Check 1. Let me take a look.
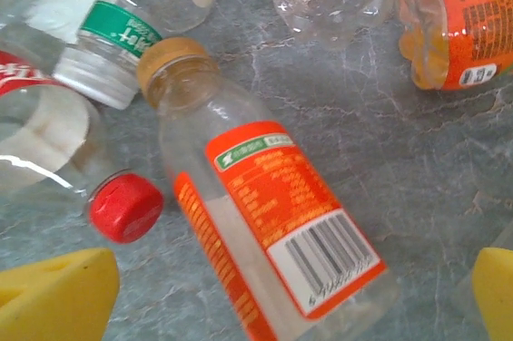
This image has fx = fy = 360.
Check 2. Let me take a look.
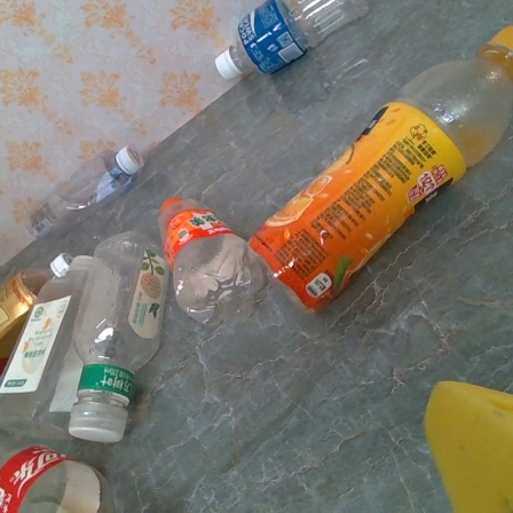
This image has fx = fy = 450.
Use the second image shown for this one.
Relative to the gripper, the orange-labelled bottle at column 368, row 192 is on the right.
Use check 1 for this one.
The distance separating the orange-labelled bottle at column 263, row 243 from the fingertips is 2.9 cm.
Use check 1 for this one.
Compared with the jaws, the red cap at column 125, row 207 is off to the left.
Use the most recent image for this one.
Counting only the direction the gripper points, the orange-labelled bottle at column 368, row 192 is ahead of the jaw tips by 16.8 cm.
